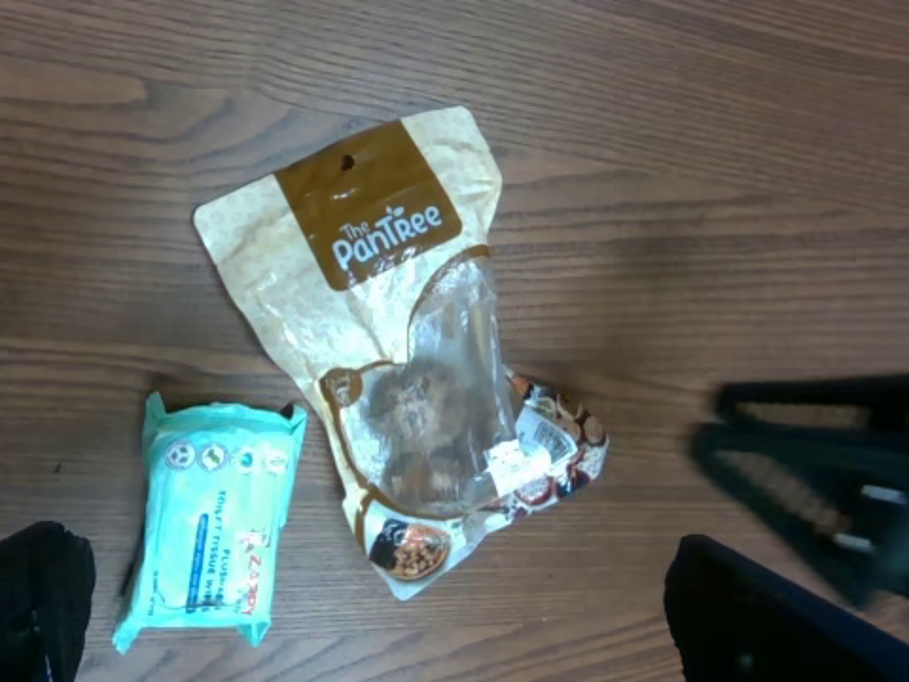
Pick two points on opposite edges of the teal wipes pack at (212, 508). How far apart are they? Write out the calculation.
Actual span ≈ 10.8 cm
Endpoints: (196, 626), (227, 405)
Span in pixels = sqrt((227 - 196)^2 + (626 - 405)^2) = 223 px
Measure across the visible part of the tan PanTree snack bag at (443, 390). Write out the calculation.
Actual span ≈ 21.1 cm
Endpoints: (323, 150), (509, 521)
Span in pixels = sqrt((509 - 323)^2 + (521 - 150)^2) = 415 px
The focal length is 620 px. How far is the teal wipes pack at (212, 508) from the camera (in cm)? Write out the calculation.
Distance from the camera = focal length * actual span / span in pixels = 620 * 10.8 / 223 = 30.0 cm
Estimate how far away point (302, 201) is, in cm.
28.8
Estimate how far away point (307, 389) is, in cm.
31.8
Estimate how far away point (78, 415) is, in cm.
29.3
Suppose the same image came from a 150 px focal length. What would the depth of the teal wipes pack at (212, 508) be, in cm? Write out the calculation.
Distance from the camera = focal length * actual span / span in pixels = 150 * 10.8 / 223 = 7.3 cm
